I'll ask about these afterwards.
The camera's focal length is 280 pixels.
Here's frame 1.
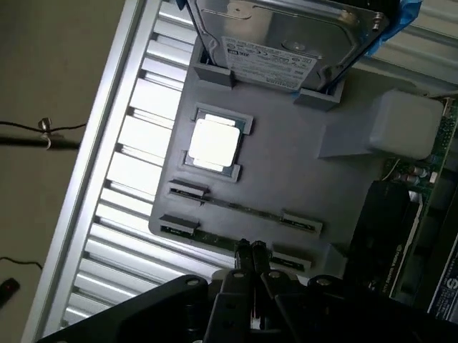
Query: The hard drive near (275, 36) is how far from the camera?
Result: 156 millimetres.
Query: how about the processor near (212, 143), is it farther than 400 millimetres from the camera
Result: No.
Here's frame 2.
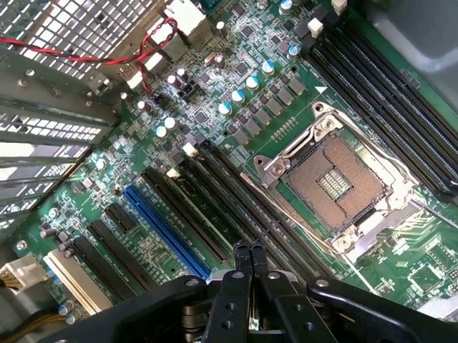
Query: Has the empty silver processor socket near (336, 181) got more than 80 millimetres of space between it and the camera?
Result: Yes.
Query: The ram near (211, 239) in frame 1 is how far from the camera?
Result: 265 millimetres.
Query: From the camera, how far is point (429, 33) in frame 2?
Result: 164 millimetres.
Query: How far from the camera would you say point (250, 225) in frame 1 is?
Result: 274 millimetres.
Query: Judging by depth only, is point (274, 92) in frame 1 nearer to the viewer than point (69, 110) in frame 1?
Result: Yes.
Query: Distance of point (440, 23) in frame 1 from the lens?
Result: 265 millimetres.
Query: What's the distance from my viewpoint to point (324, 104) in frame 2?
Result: 196 millimetres.
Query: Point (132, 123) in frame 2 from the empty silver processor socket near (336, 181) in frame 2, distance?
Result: 158 millimetres.
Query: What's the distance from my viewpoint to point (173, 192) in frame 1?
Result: 256 millimetres.
